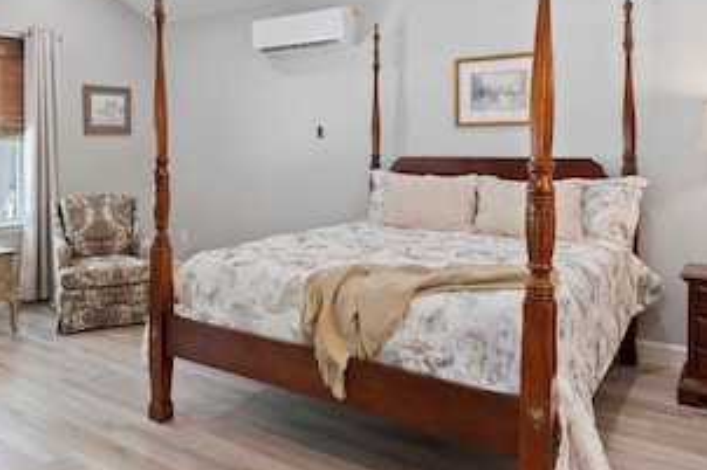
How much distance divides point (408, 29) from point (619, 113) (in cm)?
153

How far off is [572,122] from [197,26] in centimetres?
337

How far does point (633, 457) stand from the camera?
3102 millimetres

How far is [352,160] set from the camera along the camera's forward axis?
519 centimetres

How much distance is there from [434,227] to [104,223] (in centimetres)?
251

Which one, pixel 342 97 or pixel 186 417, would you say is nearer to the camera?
pixel 186 417

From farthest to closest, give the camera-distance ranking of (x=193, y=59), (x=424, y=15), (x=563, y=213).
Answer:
(x=193, y=59) > (x=424, y=15) > (x=563, y=213)

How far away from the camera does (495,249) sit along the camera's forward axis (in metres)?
3.68

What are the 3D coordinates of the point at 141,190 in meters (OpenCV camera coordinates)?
(-2.07, -0.44, 6.05)

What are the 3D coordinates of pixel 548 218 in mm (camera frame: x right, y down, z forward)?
(565, -64, 2119)

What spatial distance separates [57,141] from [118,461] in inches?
134

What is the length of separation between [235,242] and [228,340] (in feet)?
10.2

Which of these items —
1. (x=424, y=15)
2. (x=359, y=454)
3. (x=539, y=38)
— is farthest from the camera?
(x=424, y=15)

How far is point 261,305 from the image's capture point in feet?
9.23

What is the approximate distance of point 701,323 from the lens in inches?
143

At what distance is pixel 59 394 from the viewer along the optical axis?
3325 millimetres

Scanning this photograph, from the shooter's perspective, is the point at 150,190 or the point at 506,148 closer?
the point at 506,148

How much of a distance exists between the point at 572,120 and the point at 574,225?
0.85 metres

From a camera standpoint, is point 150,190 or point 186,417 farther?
point 150,190

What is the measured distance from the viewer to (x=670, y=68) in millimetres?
4124

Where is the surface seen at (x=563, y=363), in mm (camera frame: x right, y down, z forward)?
(649, 401, 2340)

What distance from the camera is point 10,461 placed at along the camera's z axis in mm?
2603

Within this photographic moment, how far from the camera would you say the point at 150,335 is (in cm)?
307
